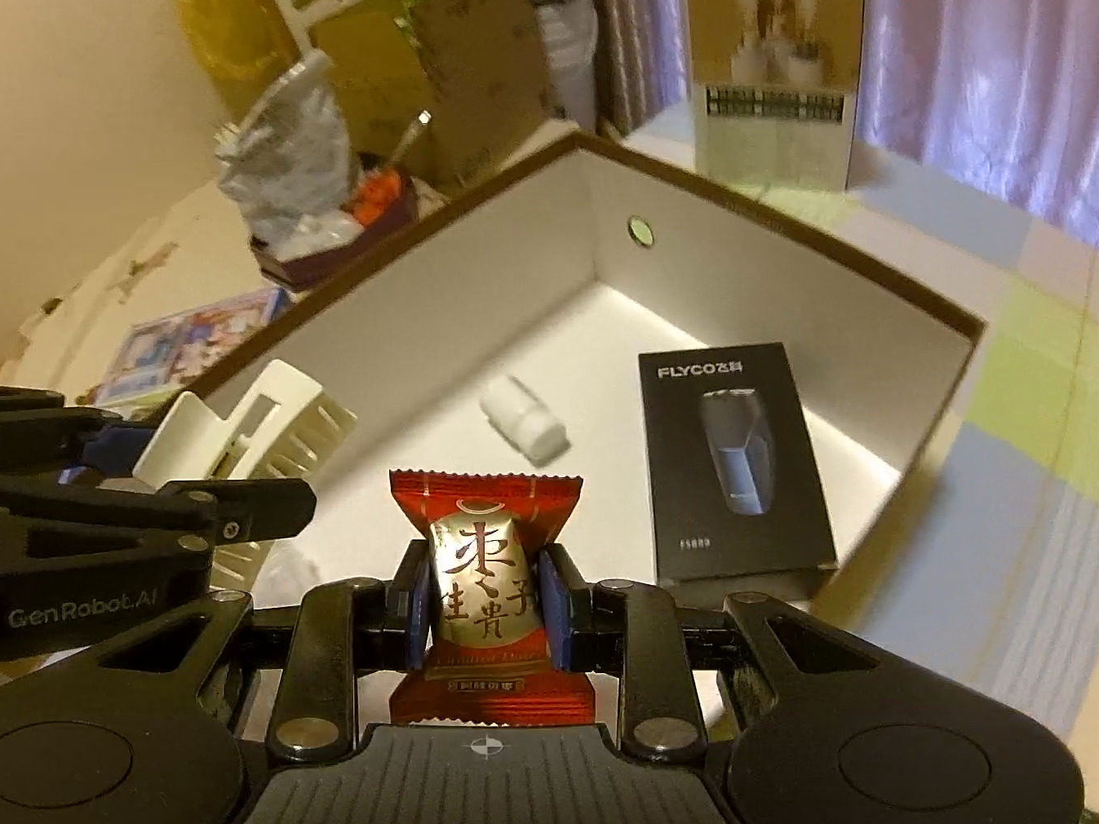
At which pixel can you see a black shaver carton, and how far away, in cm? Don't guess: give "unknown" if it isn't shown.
column 733, row 467, 23.7 centimeters

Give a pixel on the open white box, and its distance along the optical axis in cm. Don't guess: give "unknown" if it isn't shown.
column 798, row 231, 23.0 centimeters

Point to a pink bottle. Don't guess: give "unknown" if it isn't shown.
unknown

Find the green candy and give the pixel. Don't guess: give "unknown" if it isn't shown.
unknown

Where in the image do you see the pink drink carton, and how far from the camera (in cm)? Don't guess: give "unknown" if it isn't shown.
unknown

